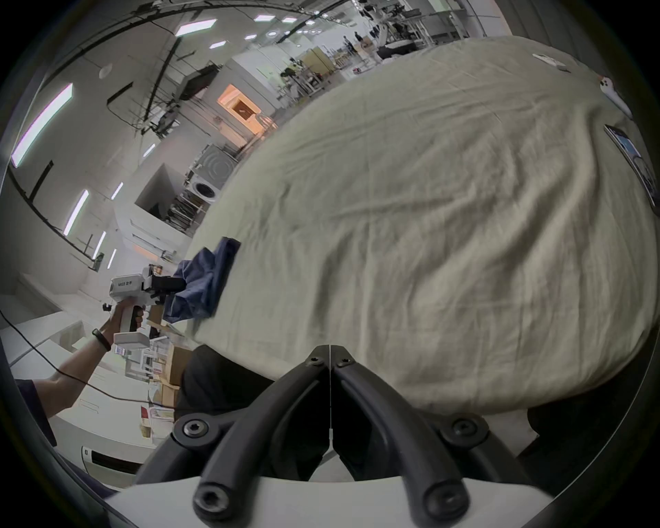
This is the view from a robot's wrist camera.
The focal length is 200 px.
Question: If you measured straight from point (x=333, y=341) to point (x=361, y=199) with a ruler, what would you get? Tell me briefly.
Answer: Just about 160 millimetres.

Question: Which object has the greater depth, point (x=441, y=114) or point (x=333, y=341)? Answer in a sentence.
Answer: Point (x=441, y=114) is further away.

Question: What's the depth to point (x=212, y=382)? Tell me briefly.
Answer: 217 millimetres or so.

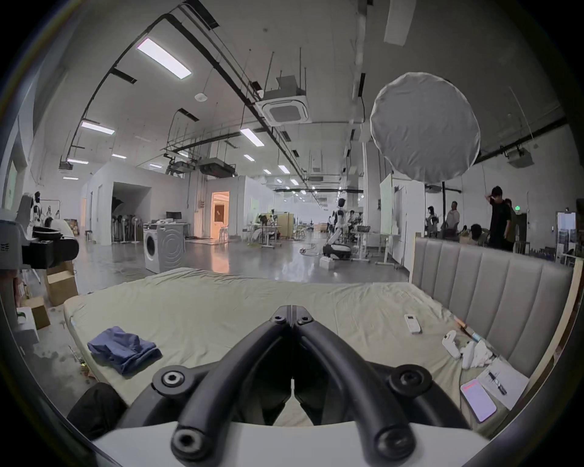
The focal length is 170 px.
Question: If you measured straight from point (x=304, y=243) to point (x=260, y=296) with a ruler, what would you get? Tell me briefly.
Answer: Just about 5755 millimetres.

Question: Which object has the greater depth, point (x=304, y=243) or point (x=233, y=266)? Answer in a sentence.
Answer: Point (x=304, y=243) is further away.

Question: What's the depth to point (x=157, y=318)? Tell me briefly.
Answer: 538 millimetres or so.

